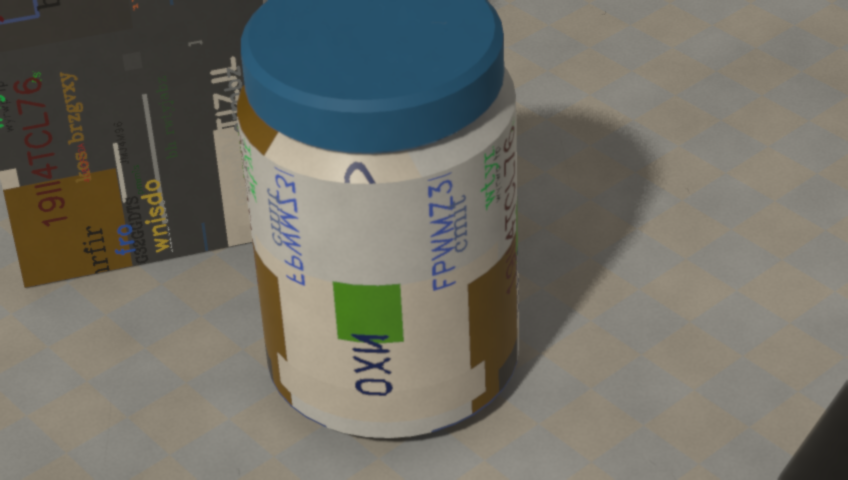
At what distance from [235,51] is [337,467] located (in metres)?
0.117

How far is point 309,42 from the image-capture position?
45.9 cm

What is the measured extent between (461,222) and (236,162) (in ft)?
0.361

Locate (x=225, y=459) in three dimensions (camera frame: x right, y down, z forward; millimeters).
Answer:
(-51, 56, 504)

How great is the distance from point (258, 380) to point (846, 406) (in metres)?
0.274

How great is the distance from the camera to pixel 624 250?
0.563 metres

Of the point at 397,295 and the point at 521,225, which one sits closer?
the point at 397,295

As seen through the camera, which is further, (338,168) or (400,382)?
(400,382)

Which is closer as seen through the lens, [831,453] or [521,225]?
[831,453]

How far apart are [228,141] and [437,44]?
0.362 feet

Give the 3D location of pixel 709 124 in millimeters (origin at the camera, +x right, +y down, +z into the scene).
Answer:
(89, -36, 609)

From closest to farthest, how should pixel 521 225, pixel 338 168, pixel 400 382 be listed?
pixel 338 168
pixel 400 382
pixel 521 225

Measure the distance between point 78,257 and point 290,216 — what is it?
11.7 centimetres

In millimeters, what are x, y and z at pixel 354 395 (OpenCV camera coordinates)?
(-17, 39, 492)

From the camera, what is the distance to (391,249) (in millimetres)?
461

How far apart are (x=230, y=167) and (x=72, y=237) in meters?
0.049

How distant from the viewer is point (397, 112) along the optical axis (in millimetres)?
440

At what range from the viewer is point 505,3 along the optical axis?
0.668 metres

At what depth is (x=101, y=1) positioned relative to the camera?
510 millimetres

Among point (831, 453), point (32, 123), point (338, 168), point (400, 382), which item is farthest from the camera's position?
point (32, 123)

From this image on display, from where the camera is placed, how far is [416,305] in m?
0.473

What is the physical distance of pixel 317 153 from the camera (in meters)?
0.452

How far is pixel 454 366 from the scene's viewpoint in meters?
0.490
